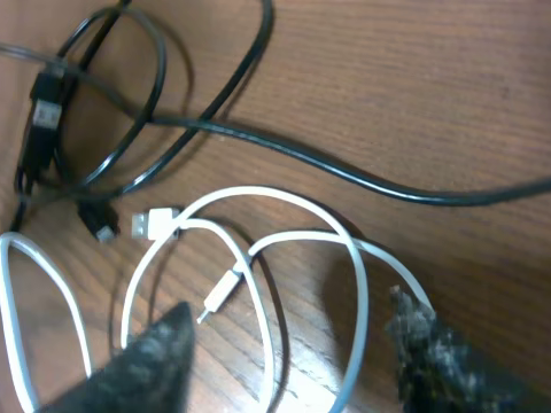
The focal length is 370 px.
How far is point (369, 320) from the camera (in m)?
0.128
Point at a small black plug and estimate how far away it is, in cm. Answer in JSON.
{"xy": [98, 213], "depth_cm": 19.2}
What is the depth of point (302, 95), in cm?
16.3
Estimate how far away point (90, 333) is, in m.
0.179
